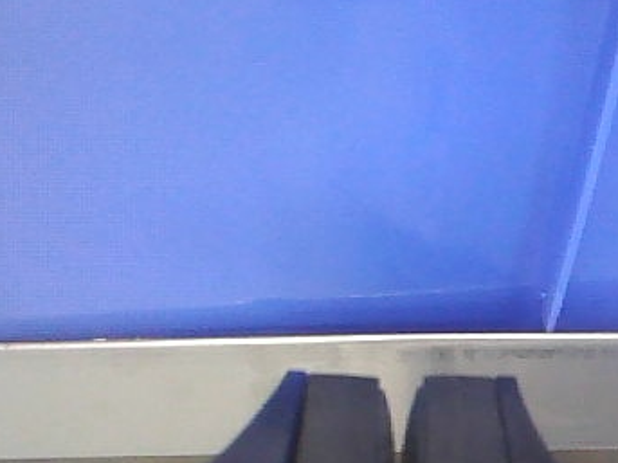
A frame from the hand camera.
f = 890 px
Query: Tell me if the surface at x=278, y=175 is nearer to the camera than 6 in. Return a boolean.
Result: False
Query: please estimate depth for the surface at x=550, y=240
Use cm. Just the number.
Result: 25.6
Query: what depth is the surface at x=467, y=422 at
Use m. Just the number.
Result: 0.098
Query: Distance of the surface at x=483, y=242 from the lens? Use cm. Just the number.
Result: 26.1
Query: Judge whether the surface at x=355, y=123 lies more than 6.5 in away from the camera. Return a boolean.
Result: True
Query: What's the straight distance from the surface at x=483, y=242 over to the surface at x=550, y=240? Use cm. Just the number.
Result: 1.9
